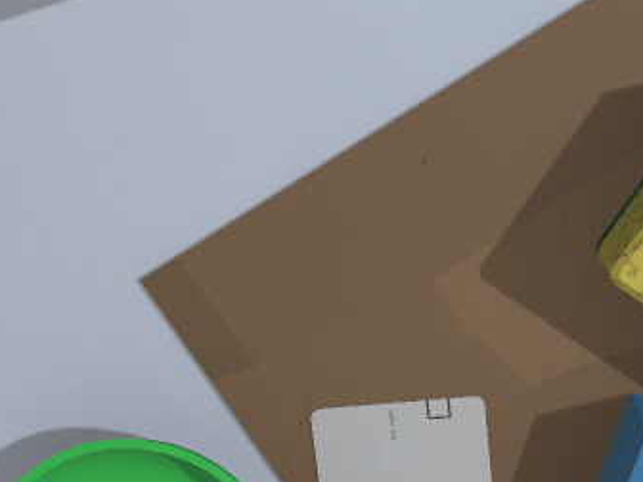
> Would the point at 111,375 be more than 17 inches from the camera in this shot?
no
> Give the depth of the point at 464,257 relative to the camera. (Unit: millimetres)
296 millimetres
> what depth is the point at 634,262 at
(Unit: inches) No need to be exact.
10 inches
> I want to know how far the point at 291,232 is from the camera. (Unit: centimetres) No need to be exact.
30 centimetres
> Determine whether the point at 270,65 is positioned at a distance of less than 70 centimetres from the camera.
yes
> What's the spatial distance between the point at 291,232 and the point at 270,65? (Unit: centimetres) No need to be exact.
5 centimetres
